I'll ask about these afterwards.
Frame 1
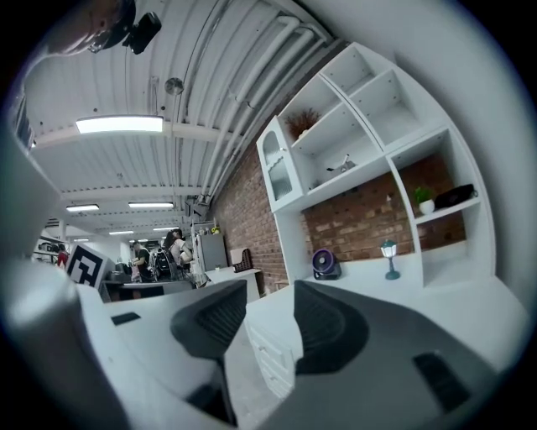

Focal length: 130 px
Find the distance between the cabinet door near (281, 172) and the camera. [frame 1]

0.78 m

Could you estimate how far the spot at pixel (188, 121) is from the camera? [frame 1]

1.44 m

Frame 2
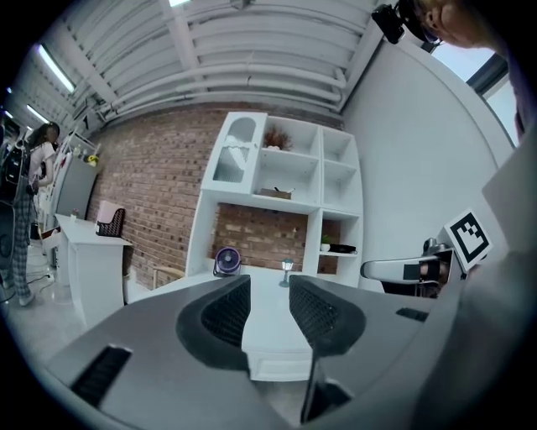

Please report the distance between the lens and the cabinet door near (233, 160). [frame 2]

0.72 m

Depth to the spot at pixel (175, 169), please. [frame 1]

2.29 m

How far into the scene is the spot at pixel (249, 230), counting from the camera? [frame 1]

1.83 m

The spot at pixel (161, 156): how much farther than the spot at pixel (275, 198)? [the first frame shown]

1.01 m

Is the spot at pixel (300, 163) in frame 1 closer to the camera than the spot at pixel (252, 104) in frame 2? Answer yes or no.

yes

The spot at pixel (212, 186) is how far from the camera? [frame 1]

2.68 m

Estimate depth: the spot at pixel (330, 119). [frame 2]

1.26 m

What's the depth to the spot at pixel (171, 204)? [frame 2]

0.96 m

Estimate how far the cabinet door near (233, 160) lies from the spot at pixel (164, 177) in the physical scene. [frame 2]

0.84 m

